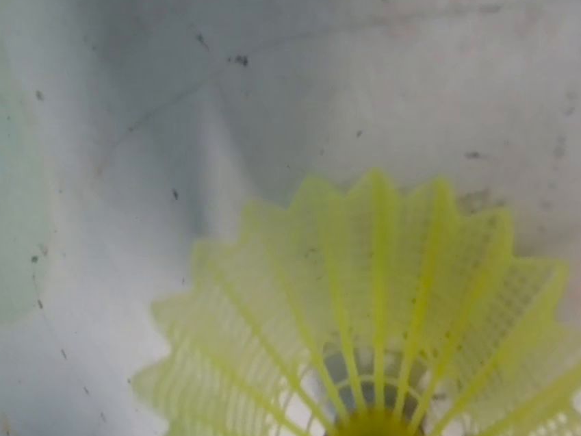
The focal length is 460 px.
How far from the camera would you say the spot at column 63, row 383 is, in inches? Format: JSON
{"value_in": 7.9}
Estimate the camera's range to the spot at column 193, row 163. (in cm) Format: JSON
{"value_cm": 11.2}
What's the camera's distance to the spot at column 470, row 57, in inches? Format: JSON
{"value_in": 2.9}
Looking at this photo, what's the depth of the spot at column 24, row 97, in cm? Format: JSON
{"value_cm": 12.9}
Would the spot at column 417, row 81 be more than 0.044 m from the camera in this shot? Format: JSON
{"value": true}
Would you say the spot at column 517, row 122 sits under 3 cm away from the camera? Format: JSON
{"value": false}
